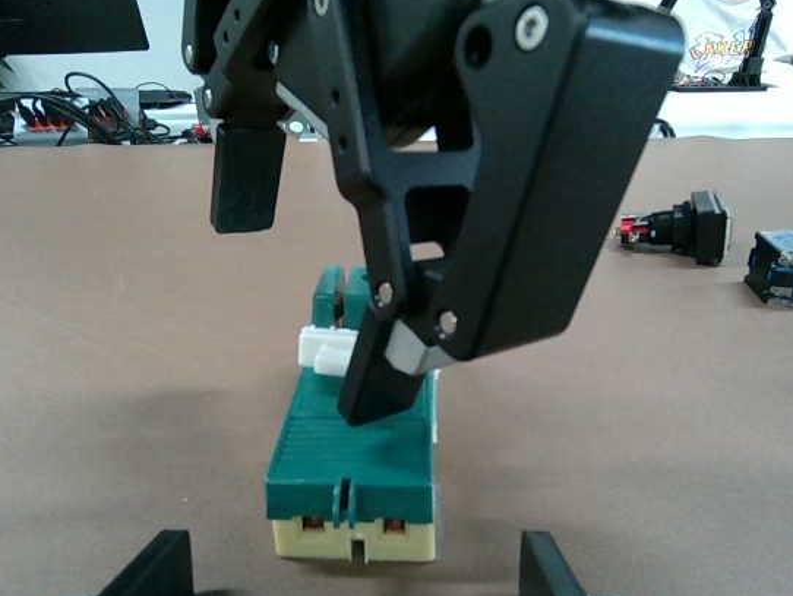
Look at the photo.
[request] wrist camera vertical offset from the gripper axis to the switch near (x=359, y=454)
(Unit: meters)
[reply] 0.035 metres up
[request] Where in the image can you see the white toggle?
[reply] (x=325, y=346)
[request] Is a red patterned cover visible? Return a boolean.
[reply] false
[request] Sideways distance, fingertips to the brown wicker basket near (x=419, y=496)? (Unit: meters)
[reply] not in the image
